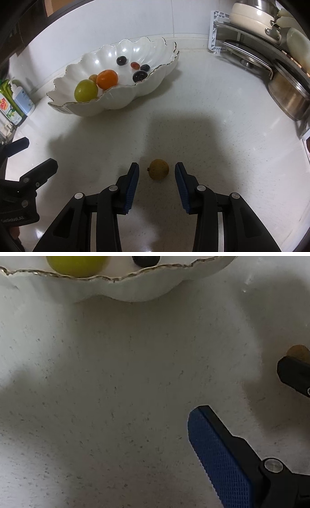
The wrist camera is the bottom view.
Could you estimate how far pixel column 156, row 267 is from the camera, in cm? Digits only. 13
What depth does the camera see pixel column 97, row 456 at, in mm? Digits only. 159
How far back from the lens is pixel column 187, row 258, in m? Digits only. 0.21
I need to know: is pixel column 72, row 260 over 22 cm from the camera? No.
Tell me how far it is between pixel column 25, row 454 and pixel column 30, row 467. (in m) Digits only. 0.01
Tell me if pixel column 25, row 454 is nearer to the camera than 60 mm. No.
